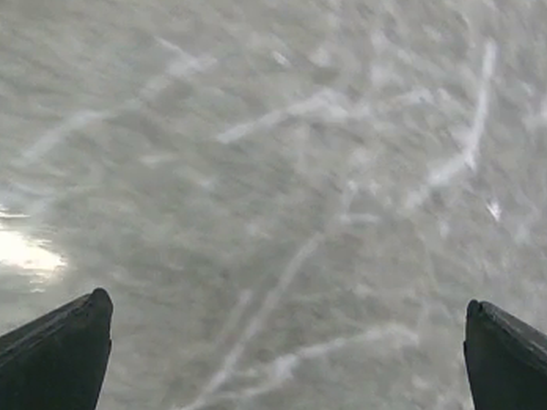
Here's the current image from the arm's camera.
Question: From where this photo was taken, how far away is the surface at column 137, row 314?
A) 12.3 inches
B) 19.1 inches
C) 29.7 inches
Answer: A

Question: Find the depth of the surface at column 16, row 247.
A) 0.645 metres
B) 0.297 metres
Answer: B

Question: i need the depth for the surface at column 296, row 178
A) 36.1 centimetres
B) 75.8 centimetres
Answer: A

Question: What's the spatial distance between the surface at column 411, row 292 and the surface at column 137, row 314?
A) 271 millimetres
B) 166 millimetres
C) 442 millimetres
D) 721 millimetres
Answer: B

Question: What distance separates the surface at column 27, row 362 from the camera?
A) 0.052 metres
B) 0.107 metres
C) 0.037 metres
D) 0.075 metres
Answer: B

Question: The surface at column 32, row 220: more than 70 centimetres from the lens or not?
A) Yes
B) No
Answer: B

